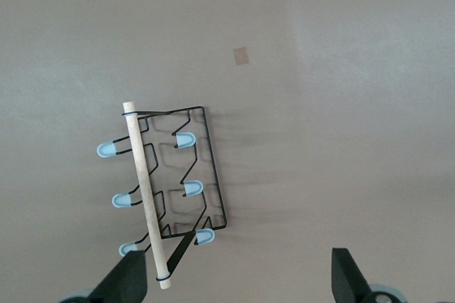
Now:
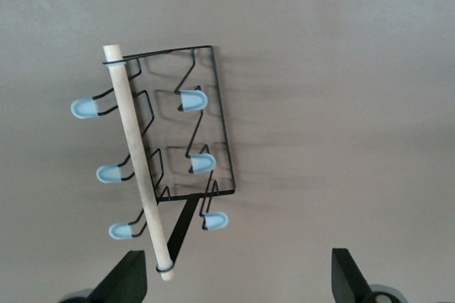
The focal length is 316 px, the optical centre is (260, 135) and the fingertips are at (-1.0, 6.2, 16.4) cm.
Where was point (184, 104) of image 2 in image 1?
[178, 143]
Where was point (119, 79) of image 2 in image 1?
[132, 124]
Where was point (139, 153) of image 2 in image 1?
[145, 178]
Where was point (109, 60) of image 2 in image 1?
[126, 112]
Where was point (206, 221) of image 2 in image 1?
[197, 237]
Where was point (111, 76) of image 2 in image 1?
[127, 123]
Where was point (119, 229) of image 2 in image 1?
[126, 248]
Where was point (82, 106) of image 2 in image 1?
[105, 148]
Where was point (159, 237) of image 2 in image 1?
[158, 246]
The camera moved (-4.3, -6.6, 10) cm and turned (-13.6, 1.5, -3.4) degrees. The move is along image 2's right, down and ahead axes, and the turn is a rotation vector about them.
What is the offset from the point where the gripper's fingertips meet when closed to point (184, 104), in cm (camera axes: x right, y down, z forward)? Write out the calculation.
Same point in image 1: (178, 143)
Lens distortion: small
Corrected for the turn = (178, 143) rotated by (13.6, -1.5, 3.4) degrees = (169, 61)
Parallax in y = 61 - 104 = -43 px
Pixels from centre = 61 - 135 = -74 px
Depth = (focal length * move down - pixels from centre * move ahead) / parallax = (316 * (-6.6) - (-74) * 10) / (-43) = (-2085.6 - (-740)) / (-43) = -1345.6 / (-43) = 31.3 cm
Right of the camera = (x - centre x) * depth / focal length = (184 - 260) * 31.3 / 316 = -7.5 cm
Down from the camera = (y - centre y) * depth / focal length = (104 - 135) * 31.3 / 316 = -3.1 cm
From the fingertips = (right, down, depth) - fingertips = (-7.5, -3.1, 31.3) - (-1.0, 6.2, 16.4) = (-6.5, -9.3, 14.9) cm
Would the fingertips close on that exact spot? no
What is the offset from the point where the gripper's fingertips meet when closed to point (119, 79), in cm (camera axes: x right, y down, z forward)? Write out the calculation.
Same point in image 1: (132, 124)
Lens distortion: small
Corrected for the turn = (132, 124) rotated by (13.6, -1.5, 3.4) degrees = (120, 38)
Parallax in y = 38 - 79 = -41 px
Pixels from centre = 38 - 135 = -97 px
Depth = (focal length * move down - pixels from centre * move ahead) / parallax = (316 * (-6.6) - (-97) * 10) / (-41) = (-2085.6 - (-970)) / (-41) = -1115.6 / (-41) = 27.2 cm
Right of the camera = (x - centre x) * depth / focal length = (119 - 260) * 27.2 / 316 = -12.1 cm
Down from the camera = (y - centre y) * depth / focal length = (79 - 135) * 27.2 / 316 = -4.8 cm
From the fingertips = (right, down, depth) - fingertips = (-12.1, -4.8, 27.2) - (-1.0, 6.2, 16.4) = (-11.1, -11.0, 10.8) cm
Would the fingertips close on that exact spot? no
